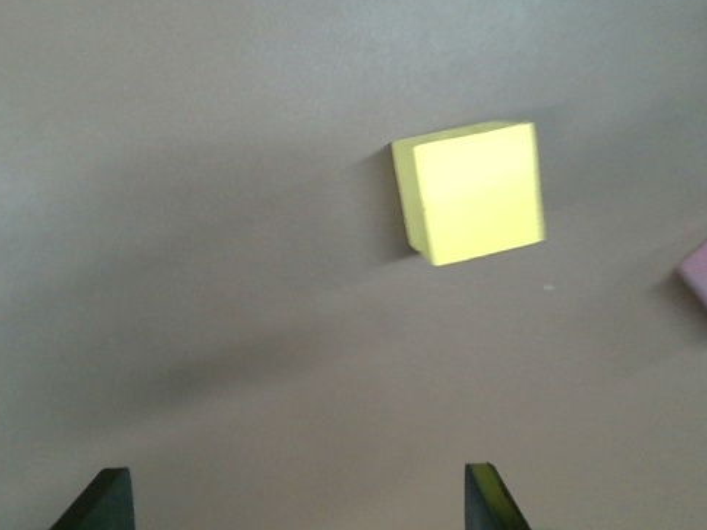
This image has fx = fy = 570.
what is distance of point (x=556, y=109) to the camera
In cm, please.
33.6 centimetres

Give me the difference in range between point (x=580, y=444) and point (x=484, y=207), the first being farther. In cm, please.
11.4 centimetres

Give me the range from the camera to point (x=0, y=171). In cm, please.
31.4 centimetres

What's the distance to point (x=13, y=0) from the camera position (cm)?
29.2 centimetres

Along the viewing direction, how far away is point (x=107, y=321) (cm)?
34.3 centimetres

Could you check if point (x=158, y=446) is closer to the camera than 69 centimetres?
yes

